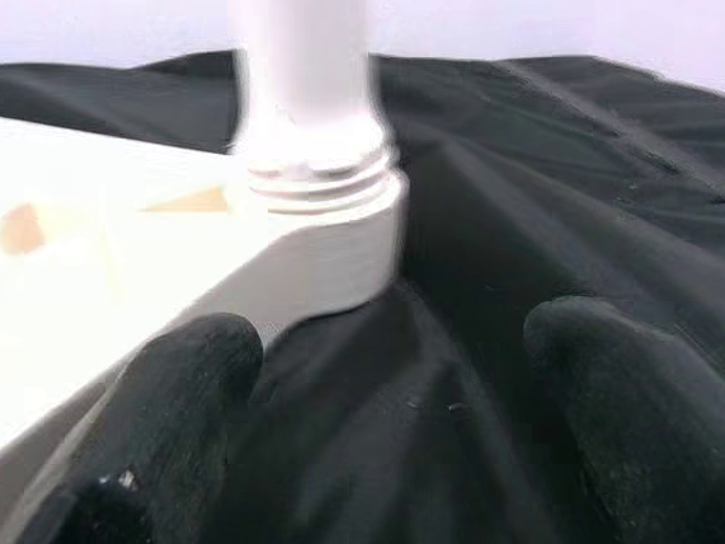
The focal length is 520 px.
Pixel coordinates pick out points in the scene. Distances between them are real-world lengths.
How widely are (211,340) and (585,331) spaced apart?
6.1 cm

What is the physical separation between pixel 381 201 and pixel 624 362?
0.340 ft

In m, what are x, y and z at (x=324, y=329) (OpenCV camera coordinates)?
(-0.012, 0.018, 0.163)

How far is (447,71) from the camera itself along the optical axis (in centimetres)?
41.0

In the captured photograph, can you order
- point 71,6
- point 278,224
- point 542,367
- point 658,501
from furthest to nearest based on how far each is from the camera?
point 71,6 → point 278,224 → point 542,367 → point 658,501

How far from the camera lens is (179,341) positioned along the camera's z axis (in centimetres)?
8.3

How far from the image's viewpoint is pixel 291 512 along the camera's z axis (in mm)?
110

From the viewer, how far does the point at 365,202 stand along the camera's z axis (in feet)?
0.53

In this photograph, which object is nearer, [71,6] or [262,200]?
[262,200]

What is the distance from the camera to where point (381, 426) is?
0.13 m

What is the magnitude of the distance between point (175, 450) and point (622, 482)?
0.199 feet

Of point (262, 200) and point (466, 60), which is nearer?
point (262, 200)

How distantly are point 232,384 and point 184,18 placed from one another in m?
0.37

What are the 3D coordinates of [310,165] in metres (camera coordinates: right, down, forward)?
(-0.015, -0.031, 0.151)

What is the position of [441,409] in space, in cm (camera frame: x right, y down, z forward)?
(2.1, 3.7, 13.9)

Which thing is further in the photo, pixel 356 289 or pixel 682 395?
pixel 356 289

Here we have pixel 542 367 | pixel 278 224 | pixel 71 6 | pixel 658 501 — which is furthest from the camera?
pixel 71 6

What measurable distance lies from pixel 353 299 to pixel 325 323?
0.046 feet

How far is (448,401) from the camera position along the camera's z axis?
5.58 inches

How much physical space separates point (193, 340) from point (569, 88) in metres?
0.41

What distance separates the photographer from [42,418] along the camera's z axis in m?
0.08

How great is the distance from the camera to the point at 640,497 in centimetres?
6.9

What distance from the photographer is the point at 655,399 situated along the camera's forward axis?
0.07 m
